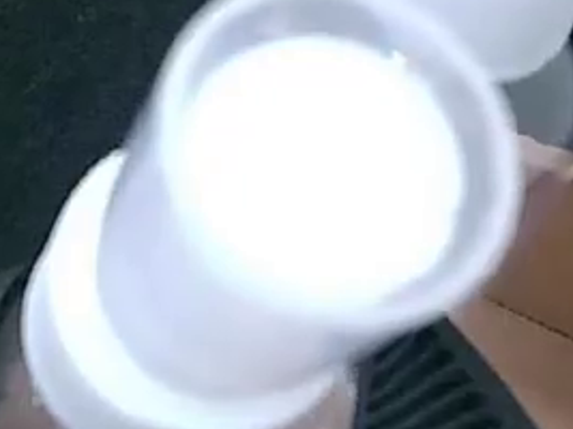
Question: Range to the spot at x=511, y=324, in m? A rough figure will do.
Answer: Approximately 0.21 m.

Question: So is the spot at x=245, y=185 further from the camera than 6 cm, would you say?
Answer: Yes

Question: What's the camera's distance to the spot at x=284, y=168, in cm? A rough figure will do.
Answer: About 8 cm from the camera.

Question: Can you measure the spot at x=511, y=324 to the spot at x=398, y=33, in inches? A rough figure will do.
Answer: ~6 in

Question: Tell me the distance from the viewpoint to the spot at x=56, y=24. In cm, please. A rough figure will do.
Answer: Its depth is about 23 cm.

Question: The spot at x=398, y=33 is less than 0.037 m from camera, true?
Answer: No

